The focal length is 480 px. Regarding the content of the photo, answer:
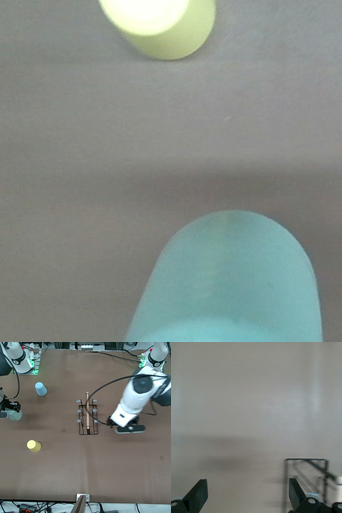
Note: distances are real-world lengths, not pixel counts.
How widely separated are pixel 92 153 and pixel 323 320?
0.806ft

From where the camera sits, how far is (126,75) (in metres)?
0.400

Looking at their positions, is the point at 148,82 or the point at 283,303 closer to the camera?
the point at 283,303

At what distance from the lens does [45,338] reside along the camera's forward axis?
0.450 meters

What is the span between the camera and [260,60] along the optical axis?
1.247 feet

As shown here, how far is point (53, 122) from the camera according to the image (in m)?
0.416

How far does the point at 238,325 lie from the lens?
112 mm

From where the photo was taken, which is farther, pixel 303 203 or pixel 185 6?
pixel 303 203

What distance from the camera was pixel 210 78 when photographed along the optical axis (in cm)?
38.9

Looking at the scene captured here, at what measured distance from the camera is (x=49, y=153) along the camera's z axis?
1.382 feet

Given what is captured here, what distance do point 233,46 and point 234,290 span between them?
0.287 metres

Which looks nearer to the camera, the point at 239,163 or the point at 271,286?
the point at 271,286

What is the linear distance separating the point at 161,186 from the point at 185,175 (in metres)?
0.023

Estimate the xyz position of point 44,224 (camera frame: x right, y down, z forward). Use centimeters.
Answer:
(-10.5, 4.6, 43.2)

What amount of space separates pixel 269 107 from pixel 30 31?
0.643 ft

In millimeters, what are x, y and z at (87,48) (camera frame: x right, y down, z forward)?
(-63, -96, 402)

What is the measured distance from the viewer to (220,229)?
0.178 meters

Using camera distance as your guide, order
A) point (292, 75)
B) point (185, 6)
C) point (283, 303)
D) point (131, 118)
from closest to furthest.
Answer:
point (283, 303), point (185, 6), point (292, 75), point (131, 118)

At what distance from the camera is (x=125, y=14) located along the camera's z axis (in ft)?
1.017

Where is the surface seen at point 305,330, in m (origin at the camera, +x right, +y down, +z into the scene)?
(0.036, 0.043, 0.123)

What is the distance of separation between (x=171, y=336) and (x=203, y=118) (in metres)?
0.293

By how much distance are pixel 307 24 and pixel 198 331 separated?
1.035 feet

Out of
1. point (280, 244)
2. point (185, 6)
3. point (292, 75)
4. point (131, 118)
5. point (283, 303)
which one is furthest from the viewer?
point (131, 118)
